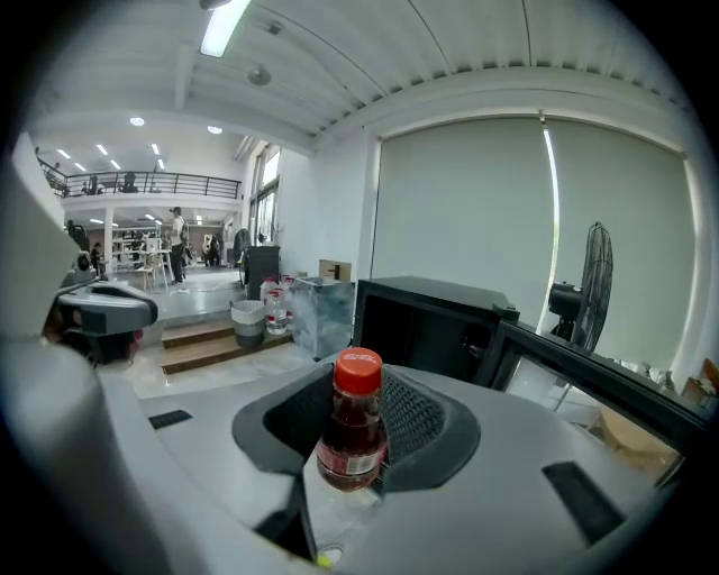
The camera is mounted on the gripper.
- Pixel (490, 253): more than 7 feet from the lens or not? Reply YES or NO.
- NO.
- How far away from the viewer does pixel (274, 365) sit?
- 4.8 feet.
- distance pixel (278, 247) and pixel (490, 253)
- 8.9 feet.
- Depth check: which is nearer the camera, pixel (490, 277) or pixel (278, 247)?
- Pixel (490, 277).
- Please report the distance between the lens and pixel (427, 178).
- 4.8 feet.
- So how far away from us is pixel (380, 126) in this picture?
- 4.9 feet.
